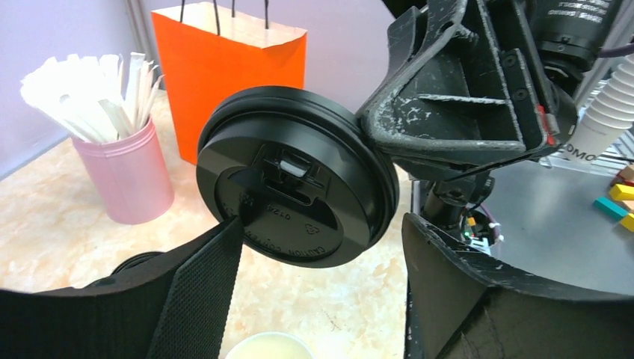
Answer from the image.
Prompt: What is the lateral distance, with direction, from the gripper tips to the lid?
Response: It comes to 1.0 centimeters to the left.

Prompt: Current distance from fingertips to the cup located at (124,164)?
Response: 40.1 centimeters away.

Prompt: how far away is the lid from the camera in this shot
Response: 11.1 centimeters or so.

